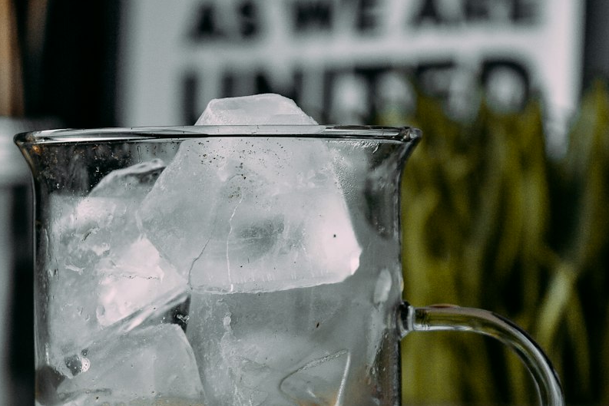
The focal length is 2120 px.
Is the breadth of the ice cube seen at <252, 205> smaller than 9 cm? Write 1 for yes and 0 for no.
1
How long is the glass rim, as best you can tell?
8 cm
what is distance of the ice cube seen at <252, 205> to the camera
41 cm
How far does the glass rim lie from the point of view of this shot?
40 cm
